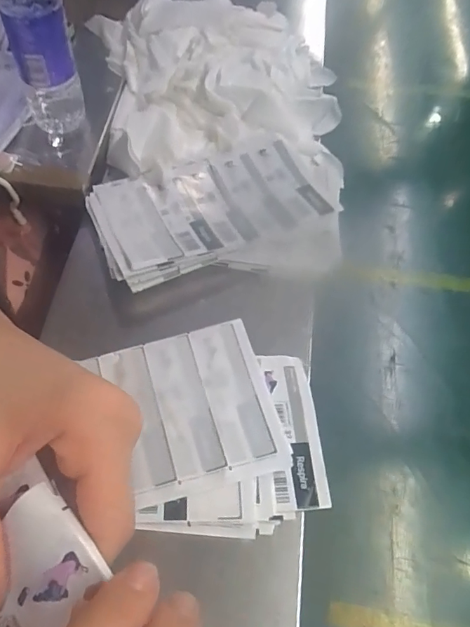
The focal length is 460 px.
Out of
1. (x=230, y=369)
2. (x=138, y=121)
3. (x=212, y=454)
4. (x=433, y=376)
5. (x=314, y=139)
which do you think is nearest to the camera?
(x=212, y=454)

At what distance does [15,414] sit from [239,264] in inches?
14.71

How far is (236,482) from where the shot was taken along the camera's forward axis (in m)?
0.367

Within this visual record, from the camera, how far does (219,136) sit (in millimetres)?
581

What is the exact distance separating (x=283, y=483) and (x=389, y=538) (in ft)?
0.354

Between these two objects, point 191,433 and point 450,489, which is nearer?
point 191,433

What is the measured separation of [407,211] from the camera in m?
0.598

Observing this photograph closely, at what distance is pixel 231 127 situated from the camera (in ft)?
1.925

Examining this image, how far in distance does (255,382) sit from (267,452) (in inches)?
2.53

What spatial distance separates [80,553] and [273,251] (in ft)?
1.319

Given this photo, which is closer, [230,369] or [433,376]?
[230,369]

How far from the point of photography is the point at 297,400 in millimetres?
418

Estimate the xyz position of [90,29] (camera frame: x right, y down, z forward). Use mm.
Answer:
(-209, -395, 676)

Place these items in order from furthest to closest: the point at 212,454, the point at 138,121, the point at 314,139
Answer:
the point at 314,139
the point at 138,121
the point at 212,454

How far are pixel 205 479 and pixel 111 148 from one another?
0.420m

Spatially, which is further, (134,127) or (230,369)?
(134,127)

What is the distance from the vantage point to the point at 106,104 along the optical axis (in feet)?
1.988

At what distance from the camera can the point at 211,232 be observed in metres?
0.502

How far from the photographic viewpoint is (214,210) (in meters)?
0.524

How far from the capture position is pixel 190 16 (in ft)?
2.199

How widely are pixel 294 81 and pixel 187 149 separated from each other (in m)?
0.184

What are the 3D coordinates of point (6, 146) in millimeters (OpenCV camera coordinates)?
(-269, -192, 535)

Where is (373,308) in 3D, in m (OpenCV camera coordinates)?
(0.141, -0.002, 0.510)
